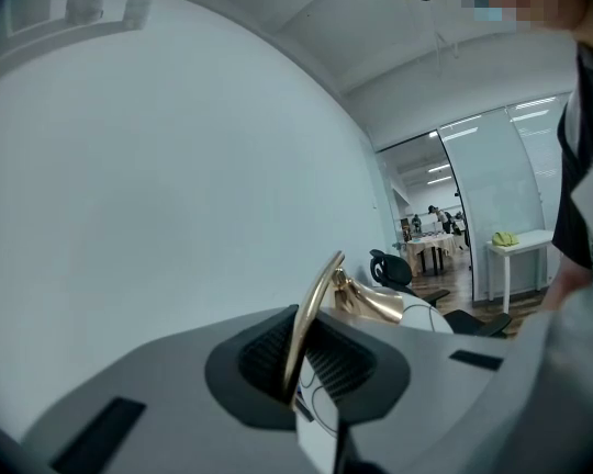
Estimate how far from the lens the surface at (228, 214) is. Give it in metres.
0.412
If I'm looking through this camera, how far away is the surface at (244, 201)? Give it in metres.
0.452
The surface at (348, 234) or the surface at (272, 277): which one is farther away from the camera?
surface at (348, 234)
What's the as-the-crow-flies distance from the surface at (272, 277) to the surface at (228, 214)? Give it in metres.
0.222
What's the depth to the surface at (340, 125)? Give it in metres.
1.180
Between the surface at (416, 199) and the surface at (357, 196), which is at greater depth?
surface at (416, 199)
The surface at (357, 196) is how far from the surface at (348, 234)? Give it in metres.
0.368
